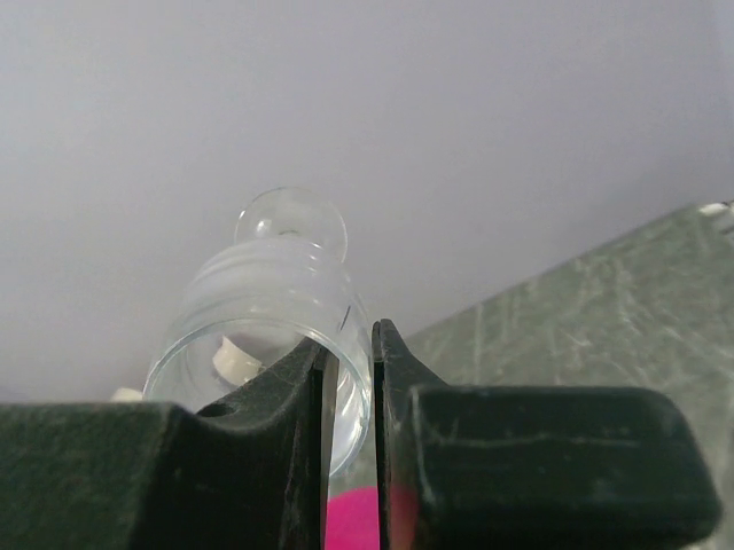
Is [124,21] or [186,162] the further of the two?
[186,162]

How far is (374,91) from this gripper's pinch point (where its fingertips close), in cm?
41.0

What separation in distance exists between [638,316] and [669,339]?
0.05 m

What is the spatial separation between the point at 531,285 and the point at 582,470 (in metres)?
0.70

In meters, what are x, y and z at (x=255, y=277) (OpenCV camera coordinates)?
(-0.037, 0.002, 0.138)

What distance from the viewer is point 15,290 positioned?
68.4cm

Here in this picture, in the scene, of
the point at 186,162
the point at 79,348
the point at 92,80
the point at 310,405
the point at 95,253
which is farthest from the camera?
the point at 79,348

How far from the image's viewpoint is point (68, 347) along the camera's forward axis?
779mm

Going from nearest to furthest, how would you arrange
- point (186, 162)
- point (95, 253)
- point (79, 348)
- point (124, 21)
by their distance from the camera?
point (124, 21)
point (186, 162)
point (95, 253)
point (79, 348)

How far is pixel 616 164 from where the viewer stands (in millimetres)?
566

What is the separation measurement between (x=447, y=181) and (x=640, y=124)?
9.20 inches

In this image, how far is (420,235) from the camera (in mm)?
641

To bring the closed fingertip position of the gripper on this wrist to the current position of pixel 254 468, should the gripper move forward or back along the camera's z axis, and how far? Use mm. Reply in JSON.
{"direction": "back", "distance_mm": 103}

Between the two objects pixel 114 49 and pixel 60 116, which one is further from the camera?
pixel 60 116

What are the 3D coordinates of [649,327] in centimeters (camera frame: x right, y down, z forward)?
(33.5, 6.8, 54.6)

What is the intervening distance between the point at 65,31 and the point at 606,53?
55.8cm

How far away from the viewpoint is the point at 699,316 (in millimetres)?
518

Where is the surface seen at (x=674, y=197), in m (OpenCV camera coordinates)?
(0.405, -0.100, 0.604)

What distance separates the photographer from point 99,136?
0.53 meters

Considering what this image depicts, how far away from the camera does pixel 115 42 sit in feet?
1.51

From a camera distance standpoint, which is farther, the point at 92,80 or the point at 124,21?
the point at 92,80

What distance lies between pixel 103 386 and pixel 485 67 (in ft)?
2.85

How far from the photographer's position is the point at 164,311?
0.73m

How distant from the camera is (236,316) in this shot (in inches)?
5.03

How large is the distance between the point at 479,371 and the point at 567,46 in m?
0.43

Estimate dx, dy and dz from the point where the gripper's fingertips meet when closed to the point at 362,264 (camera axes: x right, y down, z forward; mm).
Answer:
(-16, -28, 525)

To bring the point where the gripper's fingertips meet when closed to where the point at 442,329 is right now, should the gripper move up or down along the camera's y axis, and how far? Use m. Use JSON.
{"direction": "down", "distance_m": 0.079}
